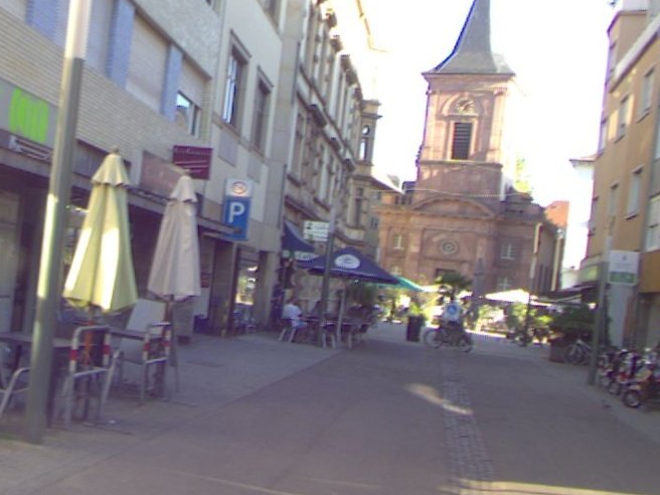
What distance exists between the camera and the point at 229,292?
27.4m

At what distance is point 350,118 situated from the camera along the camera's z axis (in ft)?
177

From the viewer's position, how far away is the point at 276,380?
17653mm

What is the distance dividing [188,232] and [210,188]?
38.2 feet

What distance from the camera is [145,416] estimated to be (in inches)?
428

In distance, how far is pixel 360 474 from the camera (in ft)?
30.9

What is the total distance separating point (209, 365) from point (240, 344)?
7971 mm

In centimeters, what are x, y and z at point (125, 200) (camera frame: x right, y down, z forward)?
(-203, -45, 971)

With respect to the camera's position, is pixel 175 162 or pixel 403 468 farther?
pixel 175 162

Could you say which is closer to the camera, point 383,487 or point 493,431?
point 383,487

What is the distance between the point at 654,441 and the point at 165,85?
1035 centimetres

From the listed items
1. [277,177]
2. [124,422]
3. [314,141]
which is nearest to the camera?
[124,422]

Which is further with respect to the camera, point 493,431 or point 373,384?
point 373,384

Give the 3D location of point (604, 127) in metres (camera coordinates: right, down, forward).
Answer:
(11.59, -5.07, 47.60)

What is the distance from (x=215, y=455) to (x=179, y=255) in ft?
11.9

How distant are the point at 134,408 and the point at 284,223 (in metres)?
24.2

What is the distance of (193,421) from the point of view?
36.6 ft

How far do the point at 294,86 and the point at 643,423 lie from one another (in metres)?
16.4

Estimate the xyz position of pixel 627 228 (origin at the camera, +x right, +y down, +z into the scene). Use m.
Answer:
(10.08, -0.58, 38.15)

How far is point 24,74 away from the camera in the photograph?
12.3 meters

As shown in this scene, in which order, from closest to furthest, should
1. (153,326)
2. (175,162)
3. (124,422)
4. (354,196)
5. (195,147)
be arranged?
(124,422) < (153,326) < (175,162) < (195,147) < (354,196)

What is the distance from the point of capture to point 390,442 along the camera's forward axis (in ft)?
39.5

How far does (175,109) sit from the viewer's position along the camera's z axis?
19831 millimetres
